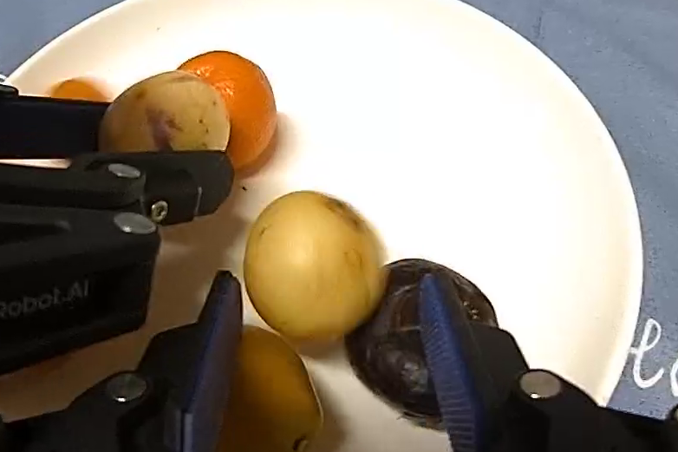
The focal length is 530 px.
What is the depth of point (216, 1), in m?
0.246
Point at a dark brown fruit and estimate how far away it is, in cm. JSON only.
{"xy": [387, 361], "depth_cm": 13.2}
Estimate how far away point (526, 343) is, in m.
0.148
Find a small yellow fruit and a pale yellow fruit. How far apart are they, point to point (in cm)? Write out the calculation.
Small yellow fruit: pixel (171, 110), depth ≈ 14.3 cm
Pale yellow fruit: pixel (316, 278), depth ≈ 12.6 cm
Difference across the image ≈ 5.9 cm
Depth difference = 14.3 - 12.6 = 1.7 cm
Straight-line distance = √(difference across the image² + depth difference²) = √(5.9² + 1.7²) = 6.1 cm
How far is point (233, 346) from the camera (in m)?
0.106
